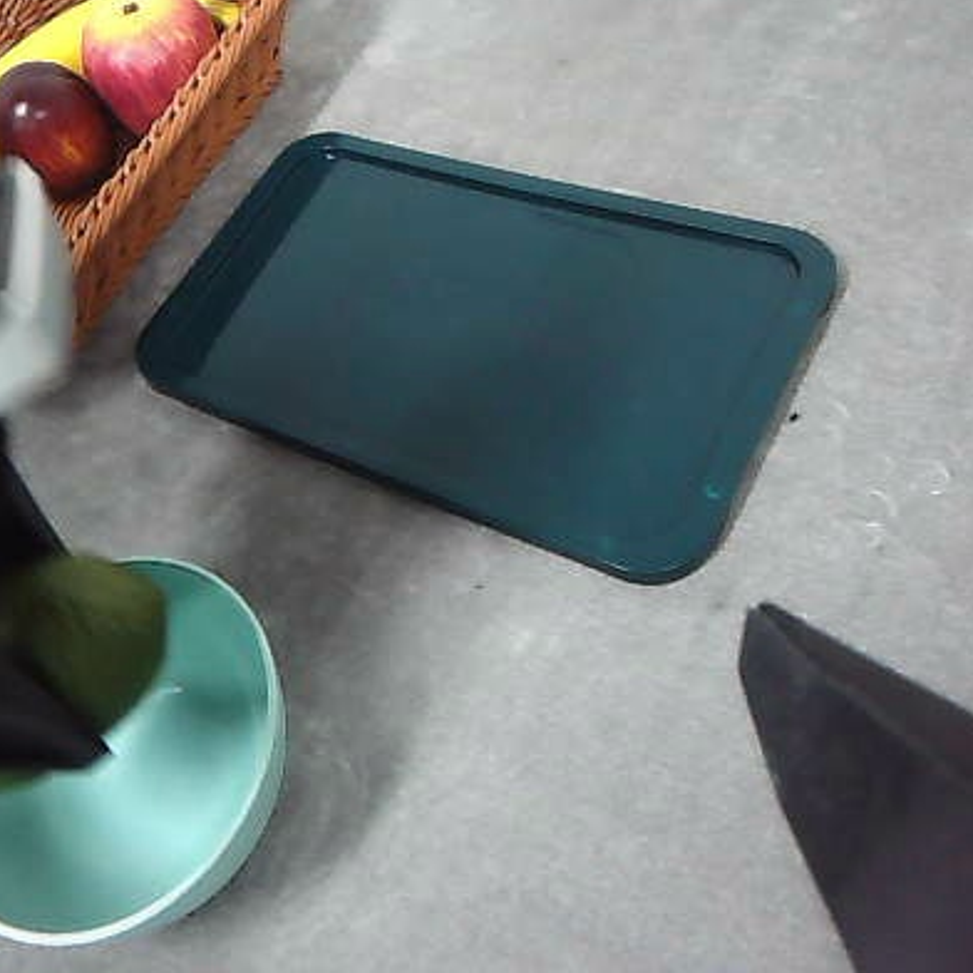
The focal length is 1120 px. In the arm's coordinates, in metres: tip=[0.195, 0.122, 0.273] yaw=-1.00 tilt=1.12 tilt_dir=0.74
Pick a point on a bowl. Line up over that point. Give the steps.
Bowl: at (187, 822)
Going straight down, the gripper lands: below the image
Error right in the image ≈ -0.128 m
Error up in the image ≈ 0.074 m
Image right, in the arm's axes = (cos(yaw), sin(yaw)) = (cos(-1.00), sin(-1.00)) = (0.540, -0.841)
Image up, in the arm's axes = (-sin(yaw), cos(yaw)) = (0.841, 0.540)
Move = error right × image right + error up × image up = -0.128 × (0.540, -0.841) + 0.074 × (0.841, 0.540) = (-0.007, 0.148) m
New position = tip + move = (0.195, 0.122) + (-0.007, 0.148) = (0.188, 0.270) m
Length of the move = √((-0.007)² + 0.148²) = 0.148 m
Lined up already (within 0.02 m)? 0.148 ≥ 0.02, so no
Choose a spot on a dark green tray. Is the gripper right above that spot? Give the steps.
Dark green tray: at (497, 341)
Going straight down, the gripper lands: below the image
Error right in the image ≈ -0.006 m
Error up in the image ≈ 0.253 m
Image right, in the arm's axes = (cos(yaw), sin(yaw)) = (cos(-1.00), sin(-1.00)) = (0.540, -0.841)
Image up, in the arm's axes = (-sin(yaw), cos(yaw)) = (0.841, 0.540)
Move = error right × image right + error up × image up = -0.006 × (0.540, -0.841) + 0.253 × (0.841, 0.540) = (0.210, 0.142) m
New position = tip + move = (0.195, 0.122) + (0.210, 0.142) = (0.405, 0.264) m
Length of the move = √(0.210² + 0.142²) = 0.254 m
Lined up (within 0.02 m)? 0.254 ≥ 0.02, so no
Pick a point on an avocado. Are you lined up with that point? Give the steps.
Avocado: at (80, 631)
Going straight down, the gripper lands: below the image
Error right in the image ≈ -0.112 m
Error up in the image ≈ 0.084 m
Image right, in the arm's axes = (cos(yaw), sin(yaw)) = (cos(-1.00), sin(-1.00)) = (0.540, -0.841)
Image up, in the arm's axes = (-sin(yaw), cos(yaw)) = (0.841, 0.540)
Move = error right × image right + error up × image up = -0.112 × (0.540, -0.841) + 0.084 × (0.841, 0.540) = (0.010, 0.140) m
New position = tip + move = (0.195, 0.122) + (0.010, 0.140) = (0.205, 0.262) m
Length of the move = √(0.010² + 0.140²) = 0.140 m
Lined up (within 0.02 m)? 0.140 ≥ 0.02, so no
